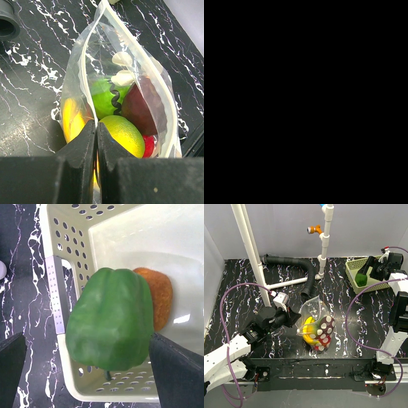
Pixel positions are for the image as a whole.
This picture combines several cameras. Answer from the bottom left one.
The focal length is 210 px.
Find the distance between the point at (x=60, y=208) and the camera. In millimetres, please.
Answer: 229 millimetres
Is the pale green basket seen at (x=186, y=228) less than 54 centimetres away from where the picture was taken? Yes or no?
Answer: Yes
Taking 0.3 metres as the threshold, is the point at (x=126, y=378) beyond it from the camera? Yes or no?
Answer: No
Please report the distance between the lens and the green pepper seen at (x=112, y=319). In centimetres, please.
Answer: 16.8 centimetres
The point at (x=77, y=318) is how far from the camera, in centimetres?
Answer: 17.7 centimetres
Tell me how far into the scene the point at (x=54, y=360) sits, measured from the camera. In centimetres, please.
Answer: 31.1 centimetres
